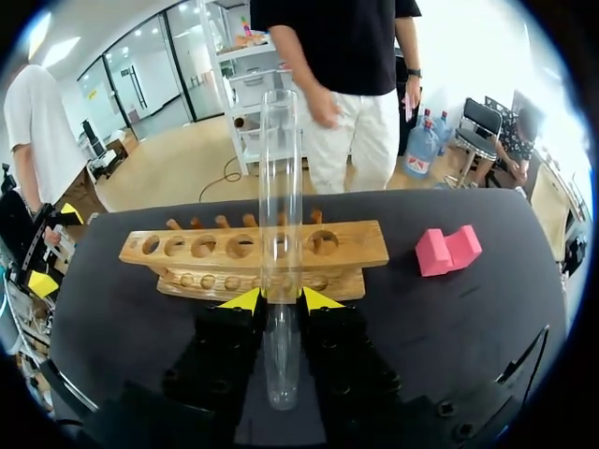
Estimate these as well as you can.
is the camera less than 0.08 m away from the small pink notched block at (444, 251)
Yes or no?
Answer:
No.
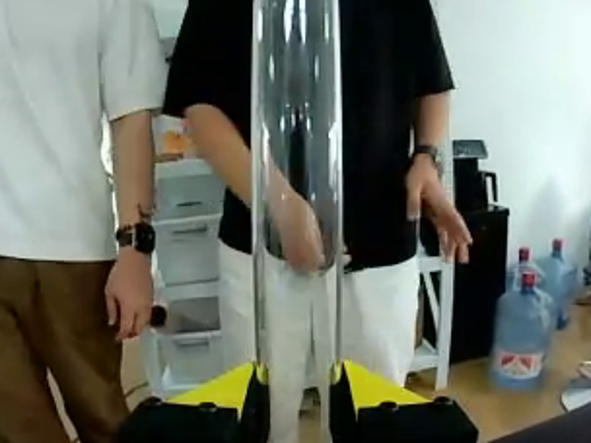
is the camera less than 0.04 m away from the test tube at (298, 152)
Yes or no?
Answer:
No.
